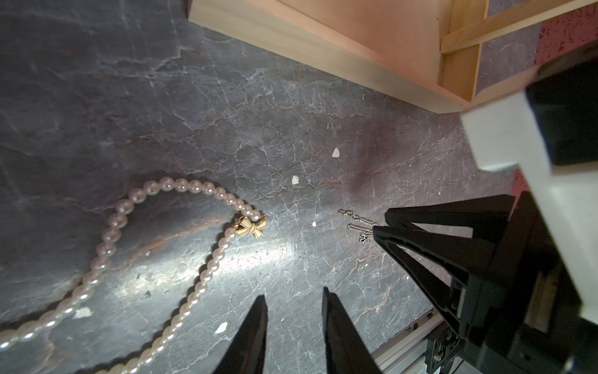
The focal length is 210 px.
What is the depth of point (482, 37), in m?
0.229
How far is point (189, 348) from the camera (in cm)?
14.2
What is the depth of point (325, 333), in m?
0.093
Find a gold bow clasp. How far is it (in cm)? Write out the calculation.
Location: (251, 227)
Edge pixels: (233, 225), (266, 226)
Size in the image = √((266 - 233)² + (226 - 225)²) = 33 px
Real size ≈ 2.3 cm
Depth = focal length · real size / size in the image = 210 · 2.3 / 33 = 14.6 cm
